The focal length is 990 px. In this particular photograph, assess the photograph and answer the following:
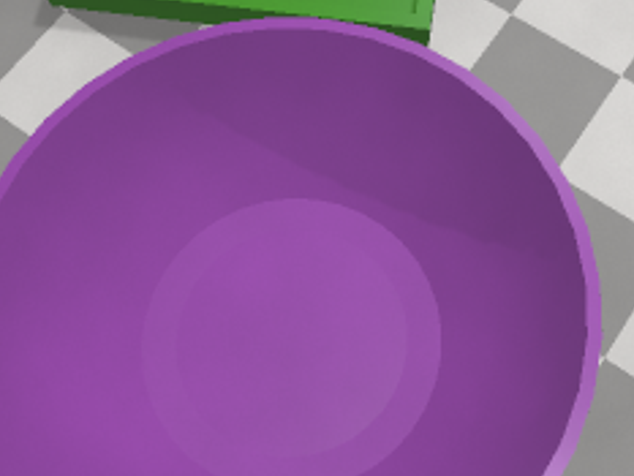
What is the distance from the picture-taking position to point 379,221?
0.25 m

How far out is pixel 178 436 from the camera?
9.30 inches

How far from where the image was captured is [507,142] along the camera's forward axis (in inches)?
8.69

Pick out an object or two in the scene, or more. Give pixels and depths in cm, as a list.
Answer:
- bowl (273,330): 24.3 cm

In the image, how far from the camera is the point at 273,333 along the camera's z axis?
243 mm

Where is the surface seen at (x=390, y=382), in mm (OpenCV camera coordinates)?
(18, 34, 237)

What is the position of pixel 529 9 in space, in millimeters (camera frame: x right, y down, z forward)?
(59, -64, 273)

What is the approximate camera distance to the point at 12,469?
20.5 centimetres

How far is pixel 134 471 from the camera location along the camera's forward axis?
0.23m

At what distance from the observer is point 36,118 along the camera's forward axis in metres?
0.27

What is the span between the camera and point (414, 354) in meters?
0.24
